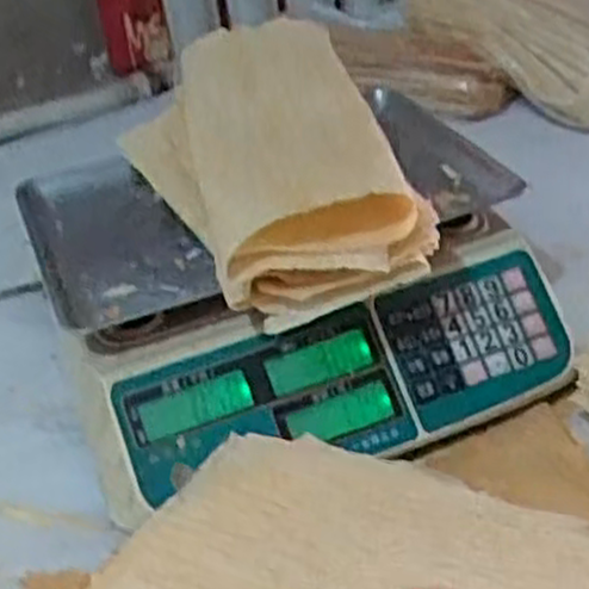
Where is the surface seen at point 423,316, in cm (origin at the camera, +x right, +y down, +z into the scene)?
(8.7, 1.5, 63.6)

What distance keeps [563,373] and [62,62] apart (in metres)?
0.797

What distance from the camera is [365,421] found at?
0.607 metres

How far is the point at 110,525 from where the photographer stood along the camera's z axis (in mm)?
593

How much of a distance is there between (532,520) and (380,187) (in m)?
0.200

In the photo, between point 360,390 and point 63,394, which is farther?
point 63,394

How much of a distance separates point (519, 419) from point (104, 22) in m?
0.794

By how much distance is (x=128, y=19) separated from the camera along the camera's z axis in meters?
1.187

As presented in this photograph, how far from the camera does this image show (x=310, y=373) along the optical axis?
0.610 meters

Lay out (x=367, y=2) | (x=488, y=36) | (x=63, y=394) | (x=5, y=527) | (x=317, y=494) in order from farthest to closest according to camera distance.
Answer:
1. (x=367, y=2)
2. (x=488, y=36)
3. (x=63, y=394)
4. (x=5, y=527)
5. (x=317, y=494)

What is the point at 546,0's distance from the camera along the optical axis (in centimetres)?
102.1

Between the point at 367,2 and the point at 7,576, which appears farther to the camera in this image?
the point at 367,2

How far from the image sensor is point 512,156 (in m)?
0.944

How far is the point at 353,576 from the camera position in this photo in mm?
476

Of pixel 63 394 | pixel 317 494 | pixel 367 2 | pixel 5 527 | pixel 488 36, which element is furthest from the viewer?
pixel 367 2

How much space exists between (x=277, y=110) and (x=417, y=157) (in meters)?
0.123

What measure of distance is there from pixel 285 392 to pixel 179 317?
0.271ft

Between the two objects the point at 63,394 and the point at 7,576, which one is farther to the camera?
the point at 63,394

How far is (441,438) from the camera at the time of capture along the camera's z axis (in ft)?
1.985

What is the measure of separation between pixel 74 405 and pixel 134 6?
0.656 m

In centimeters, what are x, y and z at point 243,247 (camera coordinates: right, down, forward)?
(-2.9, -2.7, 53.9)

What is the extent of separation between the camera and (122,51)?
120.5cm

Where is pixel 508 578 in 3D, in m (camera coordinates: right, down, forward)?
(0.106, 0.140, 0.466)
